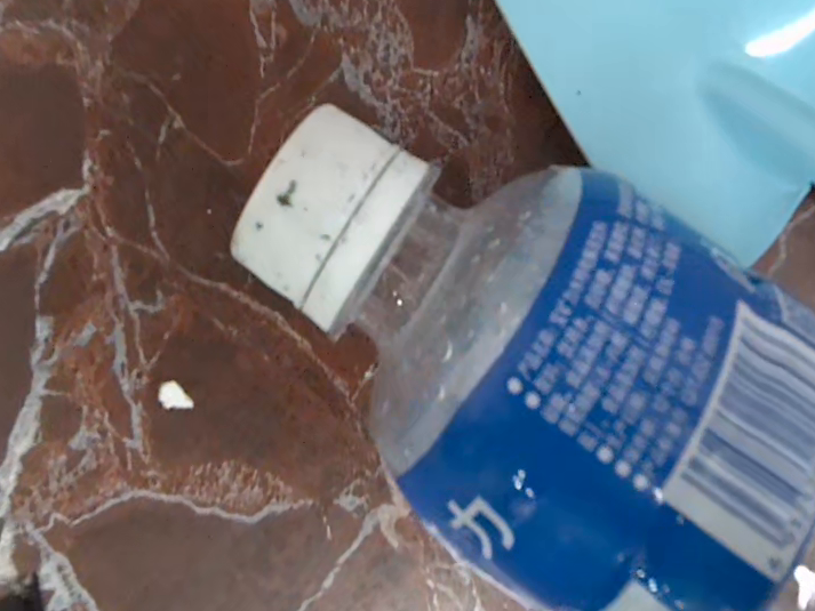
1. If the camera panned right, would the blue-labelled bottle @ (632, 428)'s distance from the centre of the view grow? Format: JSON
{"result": "no"}
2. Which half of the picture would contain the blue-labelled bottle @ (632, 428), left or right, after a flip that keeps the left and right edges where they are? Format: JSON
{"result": "right"}
